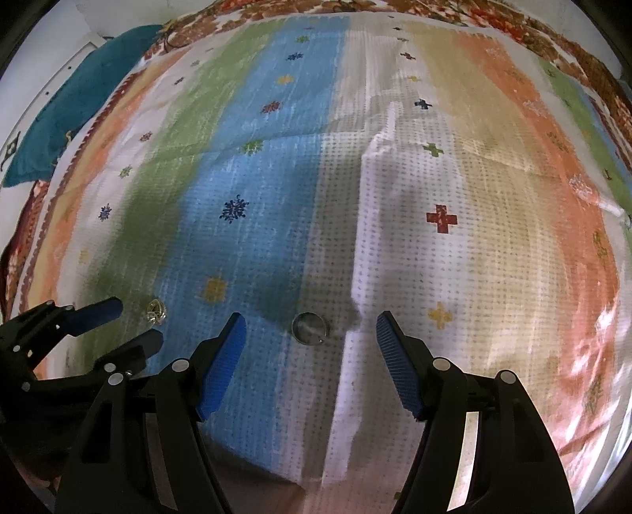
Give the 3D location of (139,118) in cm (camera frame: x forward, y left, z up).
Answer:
(25.2, 26.9, 21.4)

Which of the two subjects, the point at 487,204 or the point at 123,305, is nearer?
the point at 487,204

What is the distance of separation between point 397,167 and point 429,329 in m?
0.106

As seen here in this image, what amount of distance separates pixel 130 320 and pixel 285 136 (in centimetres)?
19.7

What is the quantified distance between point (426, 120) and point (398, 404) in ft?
0.670

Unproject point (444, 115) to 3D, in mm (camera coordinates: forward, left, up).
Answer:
(161, -112, 123)

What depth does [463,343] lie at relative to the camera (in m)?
0.112

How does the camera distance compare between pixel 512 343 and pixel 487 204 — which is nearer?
pixel 512 343

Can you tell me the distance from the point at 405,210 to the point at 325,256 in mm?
57

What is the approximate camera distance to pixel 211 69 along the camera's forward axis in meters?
0.254

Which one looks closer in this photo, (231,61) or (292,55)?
(292,55)

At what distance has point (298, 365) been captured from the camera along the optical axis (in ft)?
0.410

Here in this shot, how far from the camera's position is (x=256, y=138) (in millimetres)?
185

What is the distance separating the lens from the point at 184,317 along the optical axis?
0.482 feet

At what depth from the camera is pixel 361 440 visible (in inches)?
4.10

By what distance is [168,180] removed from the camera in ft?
0.631

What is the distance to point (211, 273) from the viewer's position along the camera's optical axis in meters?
0.154
